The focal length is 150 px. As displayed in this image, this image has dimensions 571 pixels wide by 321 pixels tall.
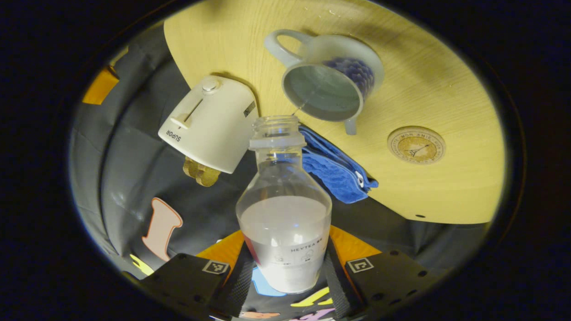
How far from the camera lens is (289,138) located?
87 millimetres

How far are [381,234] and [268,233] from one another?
0.81 meters

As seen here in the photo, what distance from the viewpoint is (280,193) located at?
8.3cm

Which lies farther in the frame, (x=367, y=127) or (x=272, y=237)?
(x=367, y=127)

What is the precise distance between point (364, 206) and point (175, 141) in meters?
0.69

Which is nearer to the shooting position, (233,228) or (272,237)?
(272,237)

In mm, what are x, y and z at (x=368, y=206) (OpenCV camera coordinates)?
(366, 229, 543)

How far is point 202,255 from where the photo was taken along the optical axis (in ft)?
0.23

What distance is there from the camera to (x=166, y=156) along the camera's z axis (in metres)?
0.36

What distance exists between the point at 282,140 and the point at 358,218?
0.61 m

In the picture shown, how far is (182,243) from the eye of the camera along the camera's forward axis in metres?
0.35

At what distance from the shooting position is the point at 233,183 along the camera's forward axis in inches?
17.12

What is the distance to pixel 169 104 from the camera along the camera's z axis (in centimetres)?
37.1

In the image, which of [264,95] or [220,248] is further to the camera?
[264,95]

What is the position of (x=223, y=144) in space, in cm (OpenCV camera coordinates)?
(-12.8, -4.0, 28.5)

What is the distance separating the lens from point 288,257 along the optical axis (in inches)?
2.89

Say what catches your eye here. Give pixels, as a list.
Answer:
- clear plastic water bottle (284, 216)
- pale grey-white ceramic teapot (328, 83)
- round cork coaster (416, 145)
- light wooden table (426, 87)

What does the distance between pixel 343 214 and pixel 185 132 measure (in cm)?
58.4
